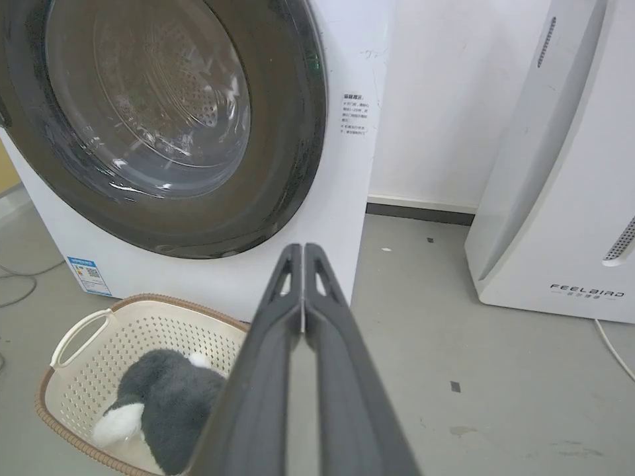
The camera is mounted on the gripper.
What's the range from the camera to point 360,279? 836 mm
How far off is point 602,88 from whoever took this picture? 453 mm
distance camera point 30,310 708 mm
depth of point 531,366 658 mm
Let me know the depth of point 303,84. 334 mm
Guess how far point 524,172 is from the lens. 613 mm
